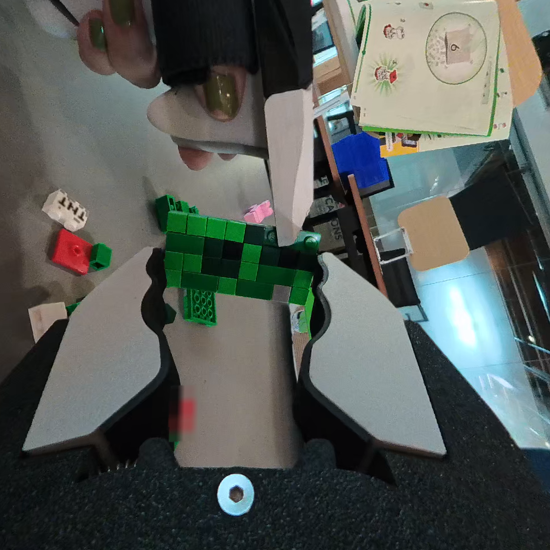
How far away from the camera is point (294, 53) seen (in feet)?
0.313

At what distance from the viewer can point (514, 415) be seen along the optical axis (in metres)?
3.455

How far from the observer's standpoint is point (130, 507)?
0.045 metres

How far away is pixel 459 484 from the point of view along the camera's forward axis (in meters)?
0.058

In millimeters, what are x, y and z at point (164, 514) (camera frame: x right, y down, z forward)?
(-17, 36, 45)

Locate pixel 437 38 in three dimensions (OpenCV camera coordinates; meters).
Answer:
(0.199, -0.296, 0.428)

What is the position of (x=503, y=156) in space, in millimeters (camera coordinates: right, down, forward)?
(2320, -1222, 3596)

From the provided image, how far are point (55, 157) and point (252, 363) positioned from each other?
22.0 cm

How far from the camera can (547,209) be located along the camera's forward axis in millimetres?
3384

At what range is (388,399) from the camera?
0.071 meters

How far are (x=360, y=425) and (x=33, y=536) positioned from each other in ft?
0.187

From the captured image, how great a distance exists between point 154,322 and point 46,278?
2.63 inches

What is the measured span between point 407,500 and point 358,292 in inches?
2.38

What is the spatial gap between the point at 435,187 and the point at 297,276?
162.23 inches

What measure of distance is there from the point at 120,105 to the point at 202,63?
13.7 centimetres

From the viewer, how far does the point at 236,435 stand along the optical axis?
231 millimetres

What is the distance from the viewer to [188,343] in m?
0.203

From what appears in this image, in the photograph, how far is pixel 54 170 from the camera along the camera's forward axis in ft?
0.451
